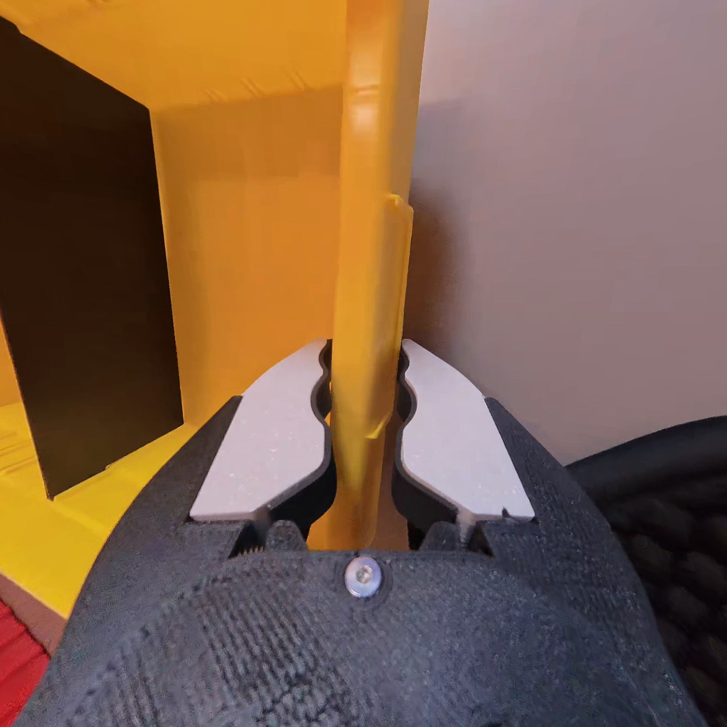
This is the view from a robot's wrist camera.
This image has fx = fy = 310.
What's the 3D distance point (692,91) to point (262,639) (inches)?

about 7 in

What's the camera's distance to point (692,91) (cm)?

about 10 cm

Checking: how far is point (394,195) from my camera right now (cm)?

about 9 cm

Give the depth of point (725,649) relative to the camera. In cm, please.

about 11 cm

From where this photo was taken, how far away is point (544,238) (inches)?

about 5 in

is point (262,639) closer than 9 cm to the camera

yes

